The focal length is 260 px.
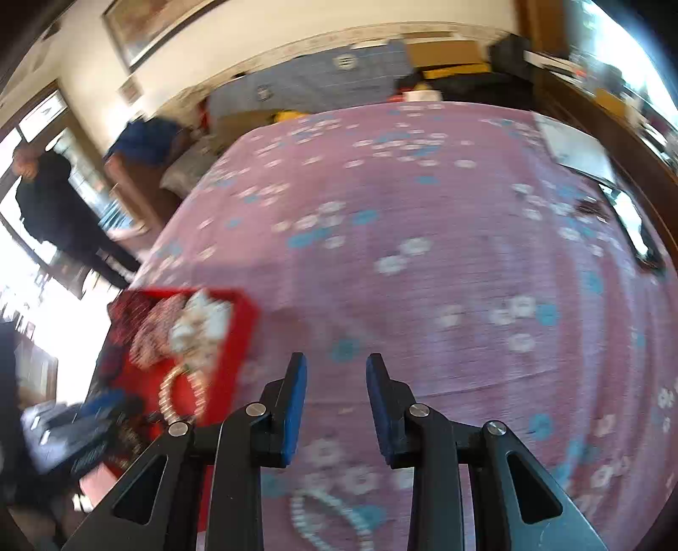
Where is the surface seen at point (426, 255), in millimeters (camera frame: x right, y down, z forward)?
(89, -35, 240)

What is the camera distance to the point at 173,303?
0.784 feet

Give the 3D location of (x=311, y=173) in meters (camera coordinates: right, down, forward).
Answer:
(-0.036, -0.182, 0.372)

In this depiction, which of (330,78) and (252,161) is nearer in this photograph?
(252,161)

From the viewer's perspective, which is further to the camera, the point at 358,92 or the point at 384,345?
the point at 358,92

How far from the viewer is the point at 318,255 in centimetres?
27.4

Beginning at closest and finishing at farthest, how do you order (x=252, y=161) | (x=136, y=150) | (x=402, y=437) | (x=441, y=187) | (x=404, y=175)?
(x=402, y=437), (x=441, y=187), (x=404, y=175), (x=252, y=161), (x=136, y=150)

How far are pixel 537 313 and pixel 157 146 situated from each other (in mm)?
2005

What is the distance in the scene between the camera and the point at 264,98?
129.2cm

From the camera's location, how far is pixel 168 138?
1303 mm

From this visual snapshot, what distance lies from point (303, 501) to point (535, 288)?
0.874ft

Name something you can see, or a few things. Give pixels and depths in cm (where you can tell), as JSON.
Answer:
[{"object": "tray", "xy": [242, 335], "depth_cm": 22.3}, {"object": "phone", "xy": [636, 229]}]

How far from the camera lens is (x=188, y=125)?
1.404 m

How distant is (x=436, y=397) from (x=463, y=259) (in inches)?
5.20

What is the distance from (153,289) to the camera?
26.6 centimetres

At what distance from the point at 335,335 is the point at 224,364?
9.8cm

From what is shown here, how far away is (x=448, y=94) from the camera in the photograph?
0.797m

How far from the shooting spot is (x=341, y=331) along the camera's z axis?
22.0cm
